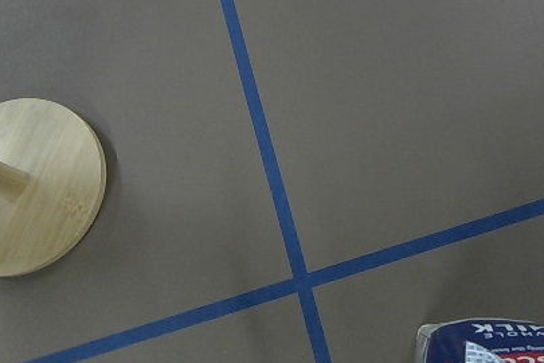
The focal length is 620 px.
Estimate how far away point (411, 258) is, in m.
0.43
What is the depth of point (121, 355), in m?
0.42
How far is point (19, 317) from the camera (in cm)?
42.8
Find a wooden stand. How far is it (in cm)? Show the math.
Location: (16, 183)
Edge pixels: (16, 100), (16, 274)
Size in the image = 274 - 100 = 174 px
Real size ~ 12.7 cm
Depth = focal length * real size / size in the image = 620 * 12.7 / 174 = 45.3 cm
